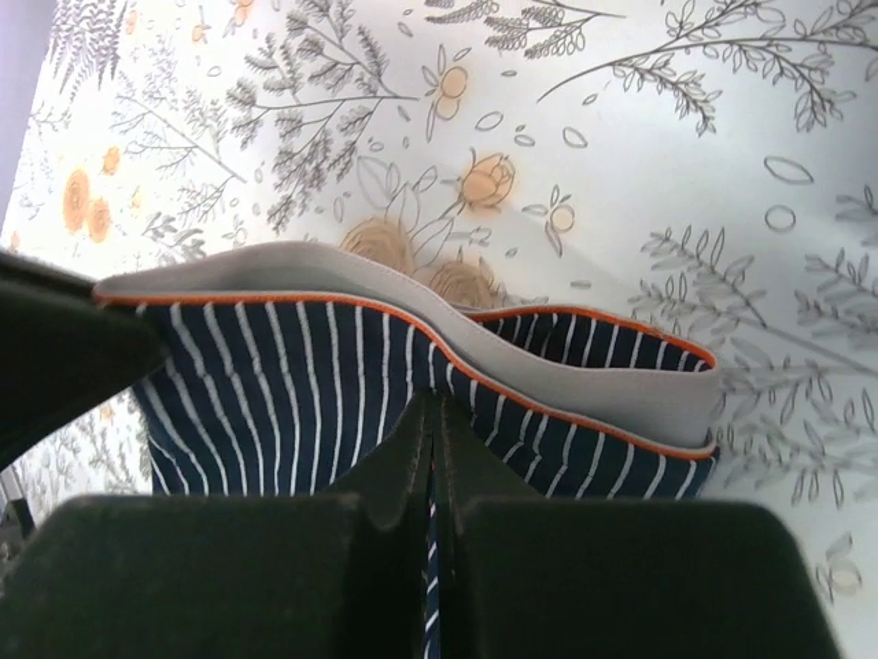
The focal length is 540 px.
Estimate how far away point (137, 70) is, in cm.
31.3
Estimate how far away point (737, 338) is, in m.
0.13
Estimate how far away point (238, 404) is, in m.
0.14
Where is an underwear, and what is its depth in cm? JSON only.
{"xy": [303, 343], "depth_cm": 13.0}
